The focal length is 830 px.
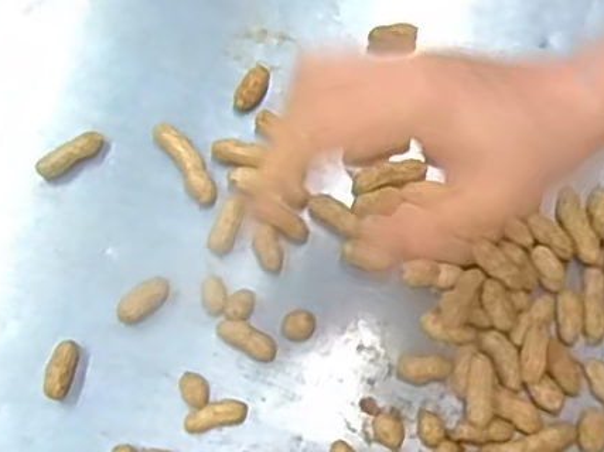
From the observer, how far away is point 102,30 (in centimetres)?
50.2

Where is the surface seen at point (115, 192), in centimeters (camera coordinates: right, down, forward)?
(-10.5, -1.9, 47.2)

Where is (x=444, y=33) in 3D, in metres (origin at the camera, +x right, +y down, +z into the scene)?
(0.084, -0.114, 0.491)

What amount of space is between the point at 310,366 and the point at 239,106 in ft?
0.505

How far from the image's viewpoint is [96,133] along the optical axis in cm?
47.8

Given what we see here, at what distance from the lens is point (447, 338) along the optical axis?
1.419 ft

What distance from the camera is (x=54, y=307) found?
451mm

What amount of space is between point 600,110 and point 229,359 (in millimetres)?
232

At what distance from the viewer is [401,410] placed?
1.403 feet

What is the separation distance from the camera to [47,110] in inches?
19.03

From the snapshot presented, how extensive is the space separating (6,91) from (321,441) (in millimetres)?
270

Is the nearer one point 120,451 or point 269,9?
point 120,451

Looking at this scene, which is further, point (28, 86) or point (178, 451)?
point (28, 86)

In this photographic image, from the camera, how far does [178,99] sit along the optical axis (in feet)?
1.595

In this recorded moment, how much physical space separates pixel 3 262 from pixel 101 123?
0.095 m

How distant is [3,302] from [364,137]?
0.250m

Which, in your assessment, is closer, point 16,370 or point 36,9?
point 16,370

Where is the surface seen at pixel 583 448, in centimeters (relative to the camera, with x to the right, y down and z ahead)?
(14.0, 11.1, 41.2)

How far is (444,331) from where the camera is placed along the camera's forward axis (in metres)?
0.432

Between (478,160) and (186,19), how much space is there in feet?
0.893

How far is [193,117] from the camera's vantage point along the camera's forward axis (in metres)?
0.480
